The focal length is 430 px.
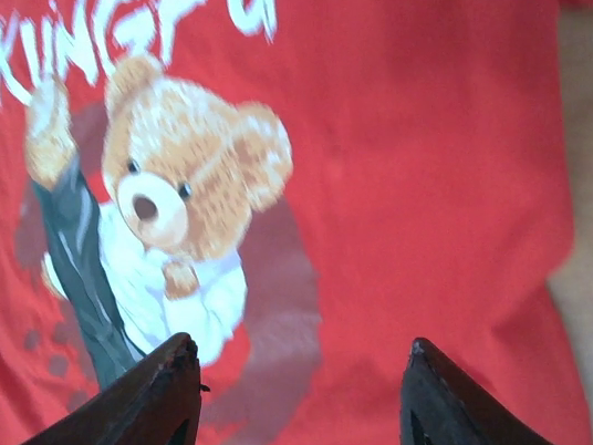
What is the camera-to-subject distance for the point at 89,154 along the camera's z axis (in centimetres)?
27.0

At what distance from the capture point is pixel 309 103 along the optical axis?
192 millimetres

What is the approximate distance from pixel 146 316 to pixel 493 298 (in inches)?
7.78

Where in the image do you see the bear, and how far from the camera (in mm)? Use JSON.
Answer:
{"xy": [180, 174], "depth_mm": 236}

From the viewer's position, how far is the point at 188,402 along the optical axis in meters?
0.089

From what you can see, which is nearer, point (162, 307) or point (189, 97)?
point (189, 97)

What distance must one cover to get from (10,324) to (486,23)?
0.370 meters

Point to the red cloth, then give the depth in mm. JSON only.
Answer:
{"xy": [428, 163], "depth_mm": 169}

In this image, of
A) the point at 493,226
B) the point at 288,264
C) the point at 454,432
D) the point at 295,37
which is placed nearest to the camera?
the point at 454,432

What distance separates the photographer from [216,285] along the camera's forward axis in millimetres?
236

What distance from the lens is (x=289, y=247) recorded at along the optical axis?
210mm

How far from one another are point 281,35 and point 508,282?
14.1 centimetres

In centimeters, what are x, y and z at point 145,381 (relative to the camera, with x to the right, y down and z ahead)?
(-2.5, 2.6, 7.1)

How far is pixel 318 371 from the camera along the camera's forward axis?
211 millimetres

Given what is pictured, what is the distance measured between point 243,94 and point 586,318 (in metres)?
0.170

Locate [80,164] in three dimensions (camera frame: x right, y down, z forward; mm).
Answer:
(-139, -37, 275)

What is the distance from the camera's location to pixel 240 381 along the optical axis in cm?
23.7

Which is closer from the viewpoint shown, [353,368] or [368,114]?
[368,114]

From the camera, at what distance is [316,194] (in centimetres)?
19.7
